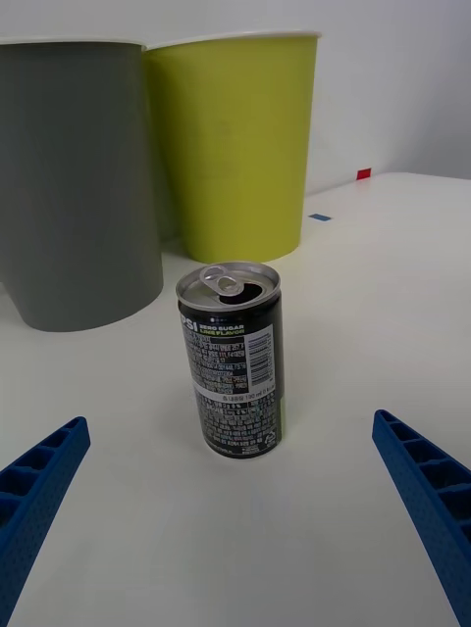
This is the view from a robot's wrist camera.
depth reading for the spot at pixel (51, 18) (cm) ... 40.5
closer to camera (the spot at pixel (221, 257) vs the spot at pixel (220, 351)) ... spot at pixel (220, 351)
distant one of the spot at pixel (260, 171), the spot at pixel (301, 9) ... spot at pixel (301, 9)
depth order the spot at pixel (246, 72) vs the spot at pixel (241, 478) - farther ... spot at pixel (246, 72)
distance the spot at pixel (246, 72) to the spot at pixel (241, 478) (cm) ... 34.7
